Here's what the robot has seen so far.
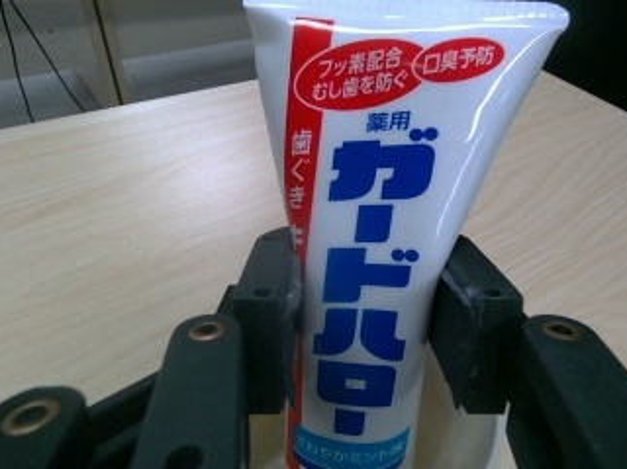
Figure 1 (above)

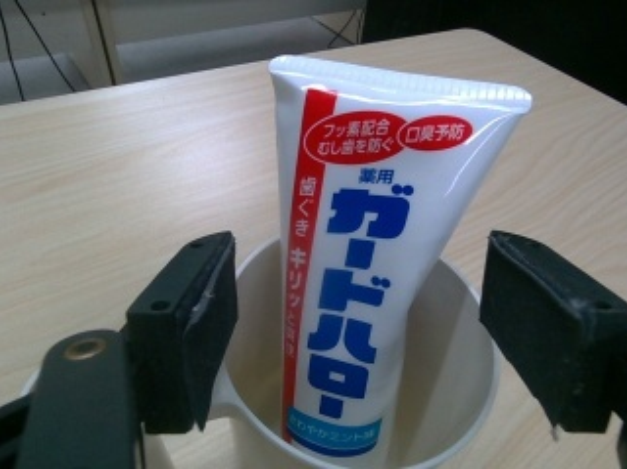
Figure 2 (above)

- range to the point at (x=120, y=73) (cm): 133
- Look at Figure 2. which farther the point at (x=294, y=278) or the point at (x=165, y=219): point at (x=165, y=219)
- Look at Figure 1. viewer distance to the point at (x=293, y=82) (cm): 8
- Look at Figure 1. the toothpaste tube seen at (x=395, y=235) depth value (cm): 8
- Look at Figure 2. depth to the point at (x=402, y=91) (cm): 10
